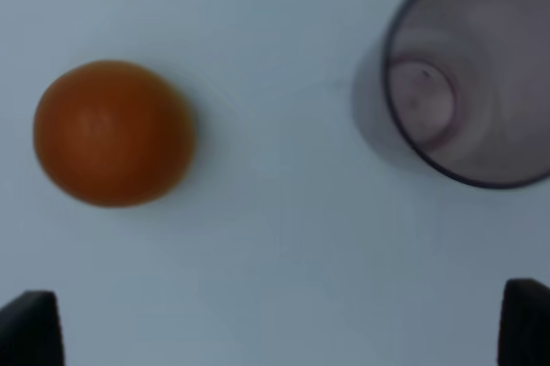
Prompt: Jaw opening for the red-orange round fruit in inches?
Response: 2.5

